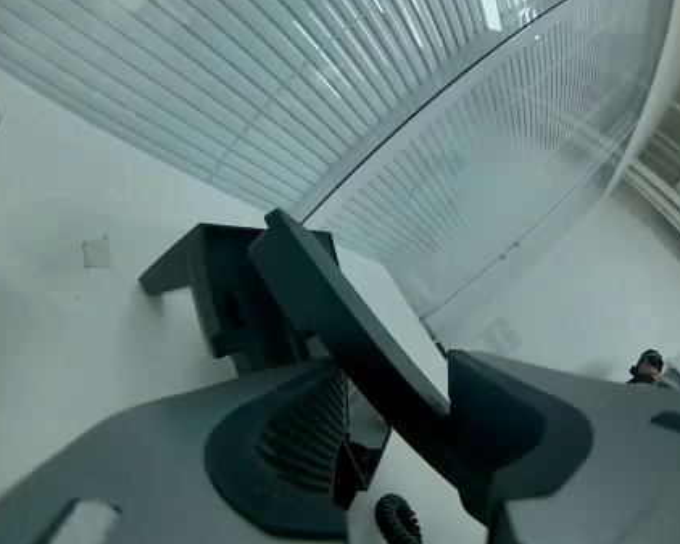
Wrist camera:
Q1. distance camera pixel x=526, y=356
(in cm) Answer in JSON.
A1. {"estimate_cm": 161}

Q2. For pixel x=273, y=102 and pixel x=534, y=298, whose distance to the camera is larger? Answer in JSON.
A2. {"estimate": "pixel x=534, y=298"}

Q3. Farther one, pixel x=584, y=45 or pixel x=550, y=300? Answer in JSON.
A3. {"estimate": "pixel x=550, y=300"}

Q4. Pixel x=265, y=210 and pixel x=547, y=313: which of them is farther from the lens? Answer in JSON.
A4. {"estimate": "pixel x=547, y=313"}

Q5. What's the as-the-crow-flies distance from pixel x=584, y=45 to pixel x=265, y=210 in cm? Answer in JSON.
A5. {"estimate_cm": 84}

